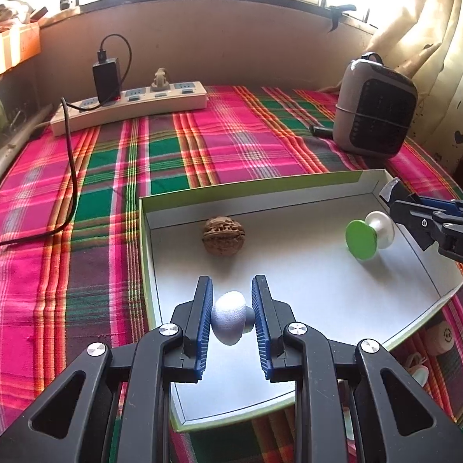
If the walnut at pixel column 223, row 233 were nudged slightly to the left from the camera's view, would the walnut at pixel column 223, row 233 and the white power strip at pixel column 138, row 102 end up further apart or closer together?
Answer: Closer together
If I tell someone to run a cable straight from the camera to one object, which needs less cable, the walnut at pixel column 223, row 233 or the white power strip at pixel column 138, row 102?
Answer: The walnut
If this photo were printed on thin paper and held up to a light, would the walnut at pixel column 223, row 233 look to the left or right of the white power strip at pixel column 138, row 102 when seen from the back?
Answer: Left
